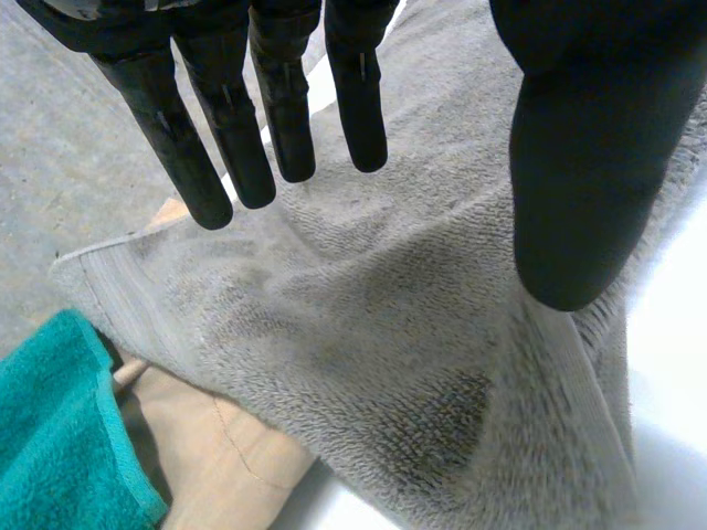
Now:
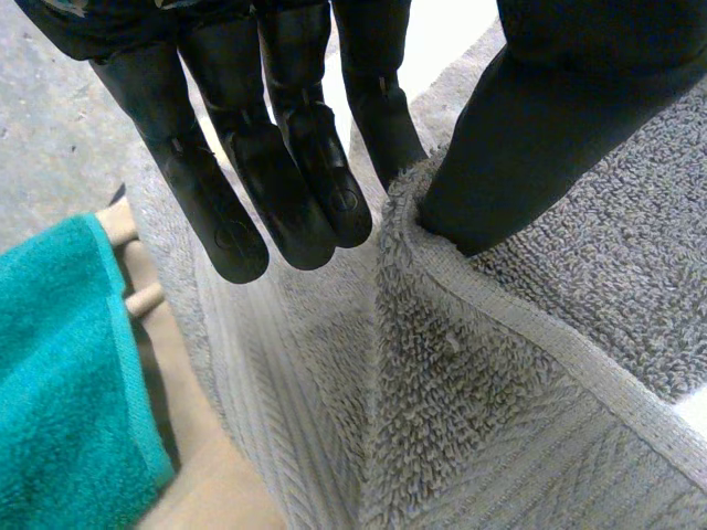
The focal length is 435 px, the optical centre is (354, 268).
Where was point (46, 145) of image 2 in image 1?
[33, 257]
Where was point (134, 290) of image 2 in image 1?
[122, 363]
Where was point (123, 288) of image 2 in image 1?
[110, 363]
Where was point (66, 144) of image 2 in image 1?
[50, 251]
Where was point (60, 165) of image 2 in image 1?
[48, 272]
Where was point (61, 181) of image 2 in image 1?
[52, 287]
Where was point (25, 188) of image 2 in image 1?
[20, 301]
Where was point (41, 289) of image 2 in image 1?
[35, 381]
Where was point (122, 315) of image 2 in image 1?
[107, 384]
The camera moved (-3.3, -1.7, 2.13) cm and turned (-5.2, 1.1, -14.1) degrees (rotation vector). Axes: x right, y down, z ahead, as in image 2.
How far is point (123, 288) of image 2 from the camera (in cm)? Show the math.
Same point in image 1: (110, 363)
Lens distortion: small
Corrected for the turn = (110, 363) rotated by (5.2, -1.1, 14.1) degrees = (90, 261)
Disparity in x = 90 - 123 = -33 px
Pixels from centre = 90 - 354 = -264 px
Depth = (focal length · move right - pixels from centre · move ahead) / disparity = (435 · (-3.3) - (-264) · 2.13) / (-33) = (-1435.5 - (-562.32)) / (-33) = -873.18 / (-33) = 26.5 cm
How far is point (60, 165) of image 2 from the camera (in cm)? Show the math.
Same point in image 1: (48, 272)
Lens distortion: small
Corrected for the turn = (48, 272) rotated by (5.2, -1.1, 14.1) degrees = (45, 155)
Disparity in x = 45 - 60 = -15 px
Pixels from centre = 45 - 354 = -309 px
Depth = (focal length · move right - pixels from centre · move ahead) / disparity = (435 · (-3.3) - (-309) · 2.13) / (-15) = (-1435.5 - (-658.17)) / (-15) = -777.33 / (-15) = 51.8 cm
